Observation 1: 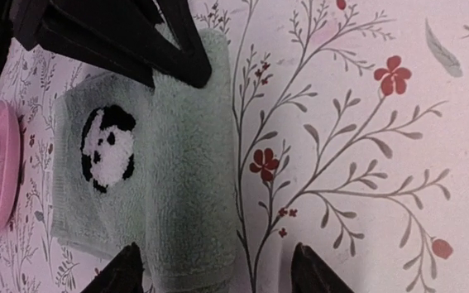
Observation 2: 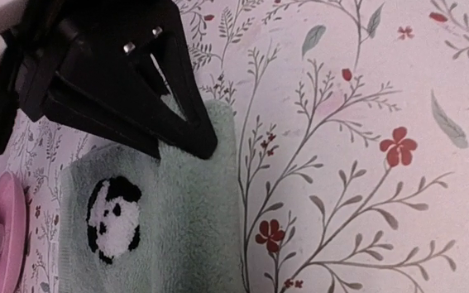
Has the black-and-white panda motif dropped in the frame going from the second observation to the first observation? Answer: No.
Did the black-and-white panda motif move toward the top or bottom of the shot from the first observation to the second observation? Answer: Bottom.
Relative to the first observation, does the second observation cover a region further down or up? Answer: Up.
